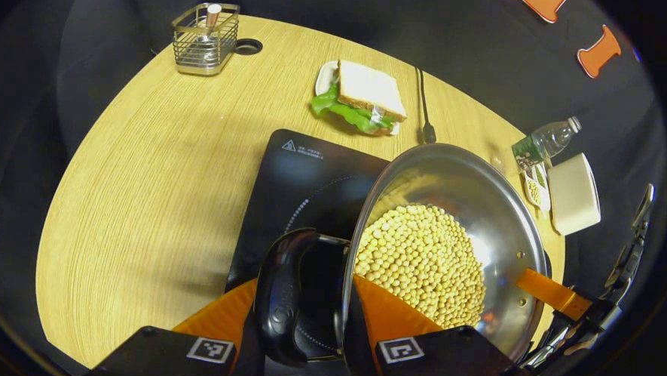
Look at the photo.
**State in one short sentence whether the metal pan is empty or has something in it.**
The metal pan has a pile of small, round, yellowish beans in it.

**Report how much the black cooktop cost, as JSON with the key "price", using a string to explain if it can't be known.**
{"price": "can't tell from the photo"}

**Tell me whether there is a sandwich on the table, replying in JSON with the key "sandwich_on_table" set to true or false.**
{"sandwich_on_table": true}

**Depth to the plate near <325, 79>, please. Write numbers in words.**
Twenty-eight centimetres.

